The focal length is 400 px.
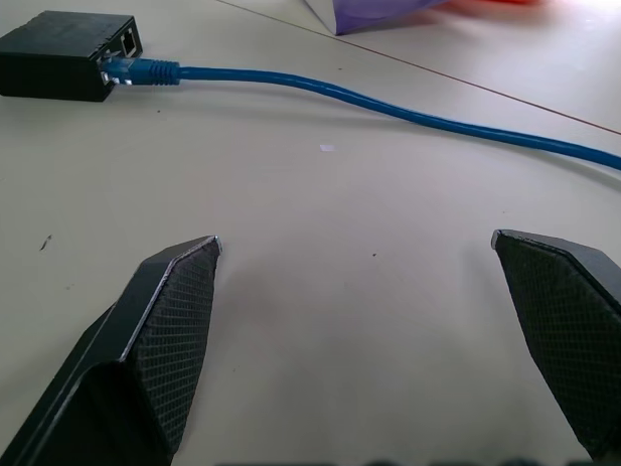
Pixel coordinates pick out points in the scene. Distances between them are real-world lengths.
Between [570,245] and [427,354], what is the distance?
40mm

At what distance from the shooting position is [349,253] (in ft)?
0.389

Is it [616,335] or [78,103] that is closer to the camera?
[616,335]

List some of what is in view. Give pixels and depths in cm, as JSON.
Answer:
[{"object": "plug", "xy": [141, 69], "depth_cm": 16.6}, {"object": "box", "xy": [59, 57], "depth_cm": 15.9}]

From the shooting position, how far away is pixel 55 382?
5.5 centimetres

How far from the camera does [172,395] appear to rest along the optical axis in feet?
0.223

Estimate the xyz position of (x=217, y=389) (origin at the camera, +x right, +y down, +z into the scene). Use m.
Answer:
(-0.021, 0.035, 0.089)

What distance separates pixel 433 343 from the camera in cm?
9.9

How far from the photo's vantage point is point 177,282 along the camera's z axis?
7.5 centimetres

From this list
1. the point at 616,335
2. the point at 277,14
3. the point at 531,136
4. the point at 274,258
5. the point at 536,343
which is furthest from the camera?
the point at 277,14

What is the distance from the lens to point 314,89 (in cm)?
16.8

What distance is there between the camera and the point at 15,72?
162mm

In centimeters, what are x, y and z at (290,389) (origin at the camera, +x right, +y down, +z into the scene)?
(-0.5, 3.6, 9.1)

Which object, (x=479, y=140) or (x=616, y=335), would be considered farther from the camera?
(x=479, y=140)

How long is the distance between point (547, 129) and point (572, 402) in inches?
5.46

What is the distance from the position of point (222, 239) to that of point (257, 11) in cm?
20.0

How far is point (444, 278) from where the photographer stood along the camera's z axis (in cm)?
11.3

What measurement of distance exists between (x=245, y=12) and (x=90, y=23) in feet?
0.339
